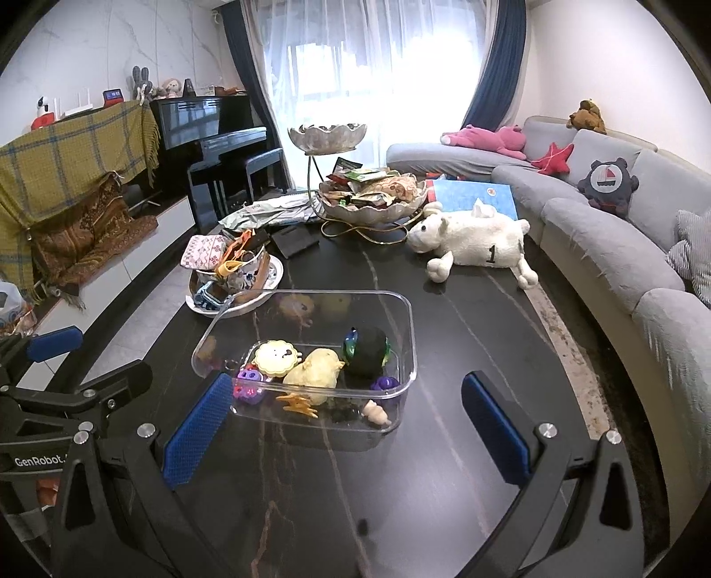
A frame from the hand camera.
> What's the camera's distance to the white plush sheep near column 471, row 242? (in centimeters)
51.0 centimeters
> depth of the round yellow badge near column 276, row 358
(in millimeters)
336 millimeters
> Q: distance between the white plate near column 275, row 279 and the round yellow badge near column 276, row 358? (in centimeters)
21.4 centimeters
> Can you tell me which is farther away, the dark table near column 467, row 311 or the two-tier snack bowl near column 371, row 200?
the two-tier snack bowl
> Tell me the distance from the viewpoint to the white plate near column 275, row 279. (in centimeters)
51.5 centimeters
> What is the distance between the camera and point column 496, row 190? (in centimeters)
64.1 centimeters
